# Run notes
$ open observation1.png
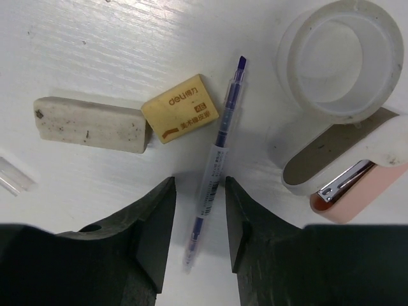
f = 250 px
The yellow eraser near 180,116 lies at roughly 12.0 cm from the camera.
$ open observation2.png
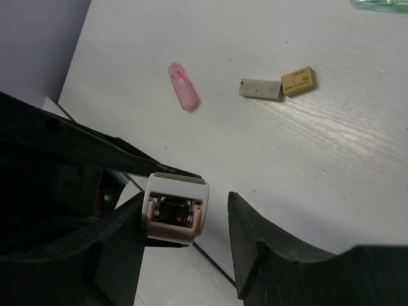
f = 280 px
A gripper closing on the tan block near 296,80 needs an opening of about 3.4 cm.
